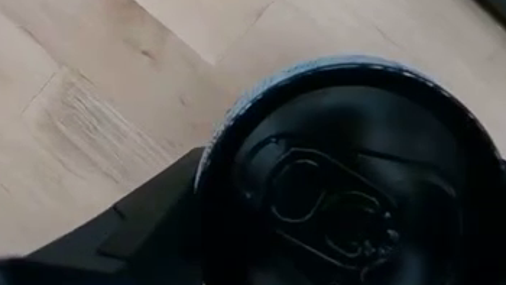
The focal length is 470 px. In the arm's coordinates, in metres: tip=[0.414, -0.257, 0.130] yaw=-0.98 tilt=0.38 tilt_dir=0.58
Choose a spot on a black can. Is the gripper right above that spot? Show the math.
Black can: pixel (352, 200)
Going straight down, the gripper lands at: (340, 159)
Error right in the picture ~ -0.001 m
Error up in the picture ~ -0.003 m
Picture right, in the arm's axes = (cos(yaw), sin(yaw)) = (cos(-0.98), sin(-0.98)) = (0.557, -0.830)
Picture up, in the arm's axes = (-sin(yaw), cos(yaw)) = (0.830, 0.557)
Move = error right * picture right + error up * picture up = -0.001 * (0.557, -0.830) + (-0.003) * (0.830, 0.557) = (-0.003, -0.001) m
Target = tip + move = (0.414, -0.257) + (-0.003, -0.001) = (0.411, -0.258) m
Length of the move = sqrt((-0.003)**2 + (-0.001)**2) = 0.003 m
Lined up (within 0.02 m)? 0.003 < 0.02, so yes
